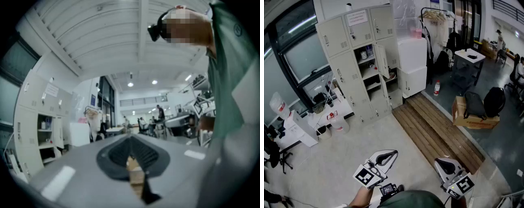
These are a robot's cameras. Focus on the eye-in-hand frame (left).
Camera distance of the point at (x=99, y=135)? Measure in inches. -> About 75 in from the camera.
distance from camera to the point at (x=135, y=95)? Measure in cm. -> About 675 cm.
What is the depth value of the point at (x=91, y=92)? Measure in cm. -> It's roughly 214 cm from the lens.
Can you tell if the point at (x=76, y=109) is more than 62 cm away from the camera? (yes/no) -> Yes.
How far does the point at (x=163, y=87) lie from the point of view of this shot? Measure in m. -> Approximately 6.55 m.
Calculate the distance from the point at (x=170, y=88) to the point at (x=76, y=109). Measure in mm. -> I'd say 8159 mm.
